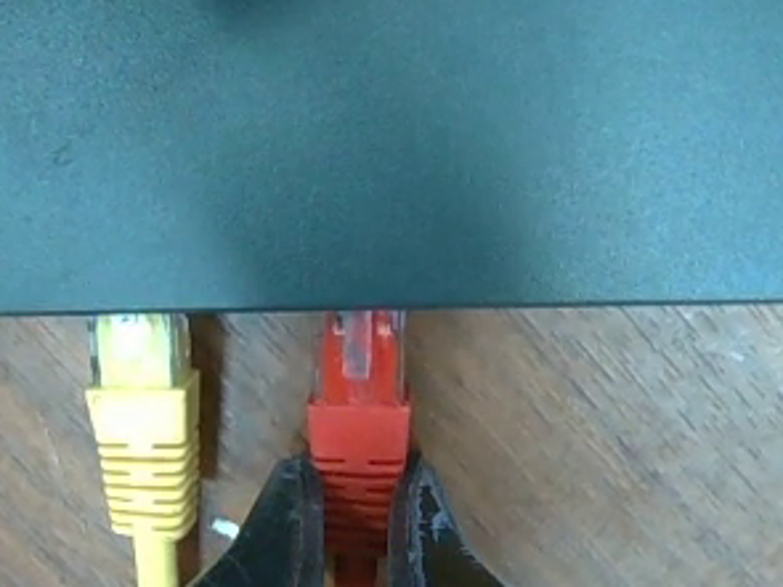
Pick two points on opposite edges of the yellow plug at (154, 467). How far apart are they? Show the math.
Actual size ≈ 1.2 cm
Edge pixels: (102, 467), (197, 467)
Apparent size = 197 - 102 = 95 px
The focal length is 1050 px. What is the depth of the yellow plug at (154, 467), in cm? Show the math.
Distance from the camera = focal length · actual size / apparent size = 1050 · 1.2 / 95 = 13.3 cm
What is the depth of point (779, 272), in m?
0.111
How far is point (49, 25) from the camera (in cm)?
11.1
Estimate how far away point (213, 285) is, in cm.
11.7
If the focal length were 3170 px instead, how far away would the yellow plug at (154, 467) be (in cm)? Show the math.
Distance from the camera = focal length · actual size / apparent size = 3170 · 1.2 / 95 = 40.0 cm
